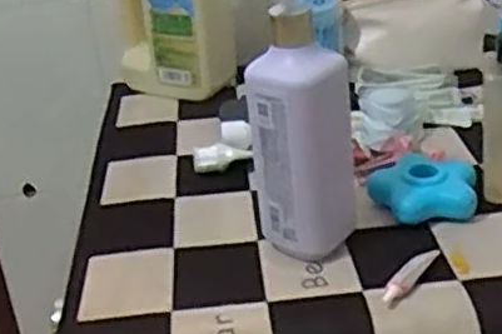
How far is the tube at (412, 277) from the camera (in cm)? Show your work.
Opposite edges: (436, 250), (388, 306)
Physical size ≈ 6.1 cm
Apparent size = √((436 - 388)² + (306 - 250)²) = 74 px
Focal length ≈ 810 px
Depth = focal length · physical size / apparent size = 810 · 6.1 / 74 = 66.8 cm
